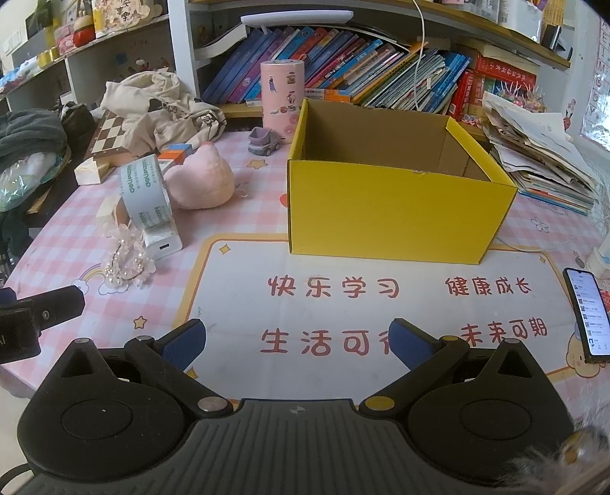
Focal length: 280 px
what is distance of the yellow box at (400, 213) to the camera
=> ~26.4 cm
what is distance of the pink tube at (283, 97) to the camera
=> ~45.9 cm
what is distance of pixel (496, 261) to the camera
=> ~31.0 cm
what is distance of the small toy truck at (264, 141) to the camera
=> ~47.3 cm
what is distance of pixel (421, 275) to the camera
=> ~29.8 cm
